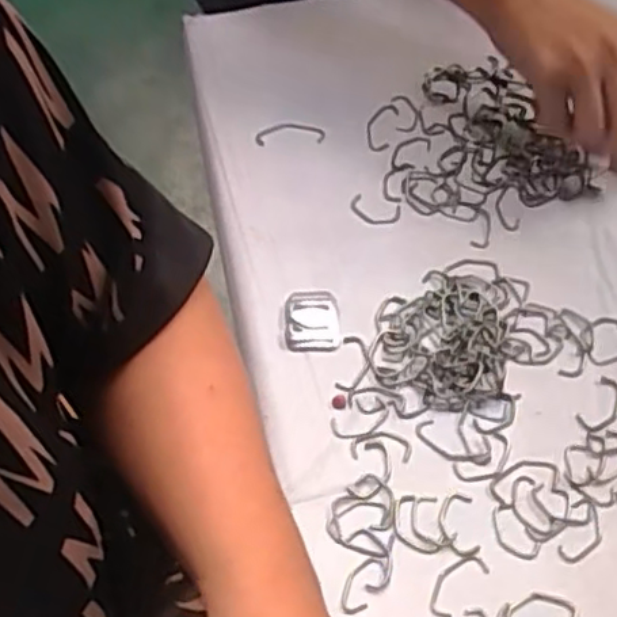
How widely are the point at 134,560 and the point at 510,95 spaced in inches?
15.85

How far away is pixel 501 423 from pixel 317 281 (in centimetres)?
14.2

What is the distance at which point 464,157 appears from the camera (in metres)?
0.55

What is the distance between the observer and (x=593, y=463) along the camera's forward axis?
1.423 ft

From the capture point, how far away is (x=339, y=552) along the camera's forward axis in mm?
415

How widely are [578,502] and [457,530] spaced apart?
2.65 inches

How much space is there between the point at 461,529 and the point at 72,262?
0.798 feet

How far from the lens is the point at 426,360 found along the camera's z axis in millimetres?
472

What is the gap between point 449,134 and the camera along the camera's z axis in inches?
22.28

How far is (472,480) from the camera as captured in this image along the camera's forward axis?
1.416ft

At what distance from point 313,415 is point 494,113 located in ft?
0.85

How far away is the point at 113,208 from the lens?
0.31 metres

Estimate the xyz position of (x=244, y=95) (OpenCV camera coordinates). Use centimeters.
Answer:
(-4.3, -14.6, 59.3)

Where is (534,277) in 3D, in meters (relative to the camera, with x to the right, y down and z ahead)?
(0.140, -0.018, 0.501)

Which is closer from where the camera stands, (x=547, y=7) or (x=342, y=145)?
(x=547, y=7)

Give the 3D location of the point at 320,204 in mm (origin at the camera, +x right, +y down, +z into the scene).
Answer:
(9, -66, 541)

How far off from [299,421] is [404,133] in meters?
0.23

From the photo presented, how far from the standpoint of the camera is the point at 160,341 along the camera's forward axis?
34.8cm

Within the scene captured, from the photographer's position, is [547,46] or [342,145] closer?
[547,46]

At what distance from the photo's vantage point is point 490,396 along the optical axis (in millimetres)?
457
